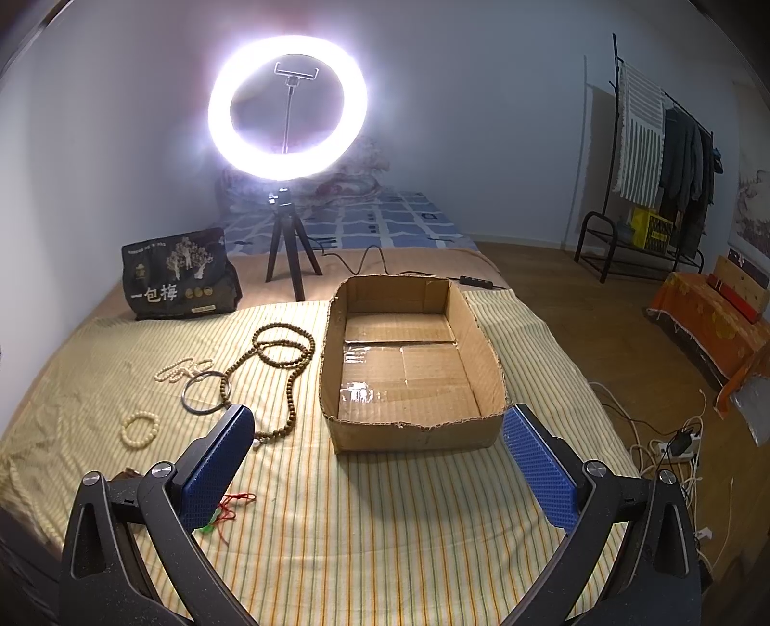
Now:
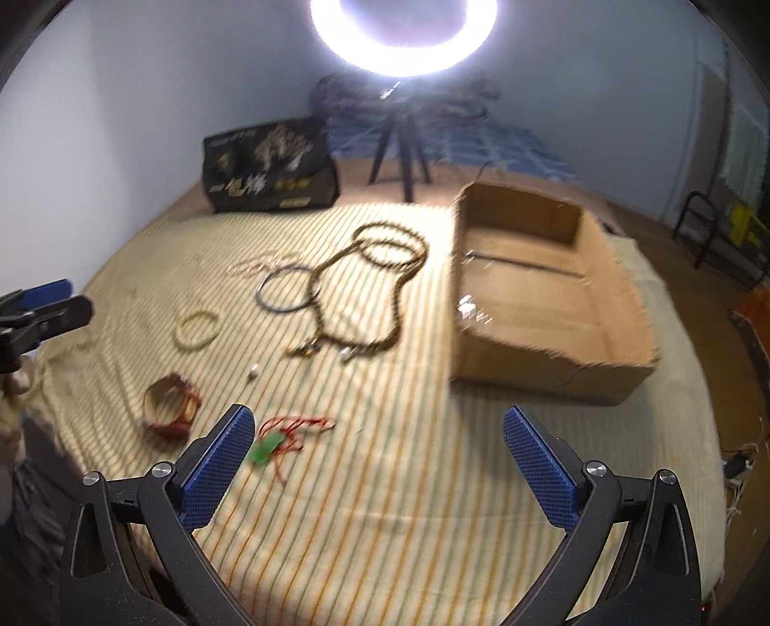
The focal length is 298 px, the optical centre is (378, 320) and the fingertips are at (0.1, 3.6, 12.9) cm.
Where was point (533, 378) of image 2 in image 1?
[396, 443]
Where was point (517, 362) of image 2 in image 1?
[377, 434]
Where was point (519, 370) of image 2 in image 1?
[381, 440]
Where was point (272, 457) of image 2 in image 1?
[215, 526]
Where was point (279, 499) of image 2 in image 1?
[226, 555]
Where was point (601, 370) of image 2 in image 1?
[450, 427]
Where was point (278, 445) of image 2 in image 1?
[218, 516]
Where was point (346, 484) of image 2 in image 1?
[272, 539]
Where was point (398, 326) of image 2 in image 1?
[293, 416]
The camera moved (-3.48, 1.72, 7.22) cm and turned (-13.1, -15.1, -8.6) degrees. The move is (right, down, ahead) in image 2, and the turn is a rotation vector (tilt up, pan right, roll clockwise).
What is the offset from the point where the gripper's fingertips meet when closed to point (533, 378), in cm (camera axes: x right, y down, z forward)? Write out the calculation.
Match in image 1: (396, 443)
Lens distortion: too large to triangulate
Depth by eye ≈ 17.7 cm
Right of the camera ≈ 10.4 cm
Down from the camera ≈ 3.9 cm
Offset = (right, down, depth) − fingertips = (10.4, 3.9, 17.7) − (0.1, 3.6, 12.9) = (10.3, 0.3, 4.8) cm
Would the fingertips close on that exact spot? no
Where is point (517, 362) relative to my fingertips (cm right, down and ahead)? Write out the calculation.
Match in image 1: (377, 434)
Lens distortion: too large to triangulate
Depth by eye ≈ 16.9 cm
Right of the camera ≈ 8.6 cm
Down from the camera ≈ 2.6 cm
Offset = (right, down, depth) − fingertips = (8.6, 2.6, 16.9) − (0.1, 3.6, 12.9) = (8.5, -1.0, 4.0) cm
Would the fingertips close on that exact spot? no
